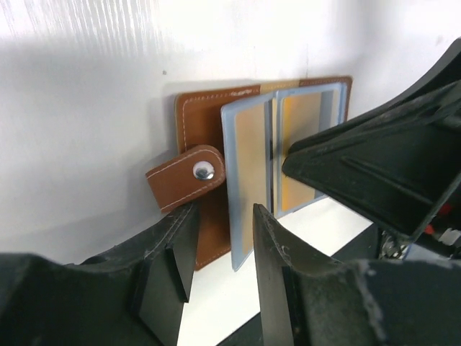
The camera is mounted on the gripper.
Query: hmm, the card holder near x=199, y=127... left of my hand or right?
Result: left
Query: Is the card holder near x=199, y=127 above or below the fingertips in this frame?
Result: above
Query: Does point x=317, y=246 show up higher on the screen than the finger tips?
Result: no
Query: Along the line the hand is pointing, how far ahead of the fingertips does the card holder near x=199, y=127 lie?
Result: 3 centimeters
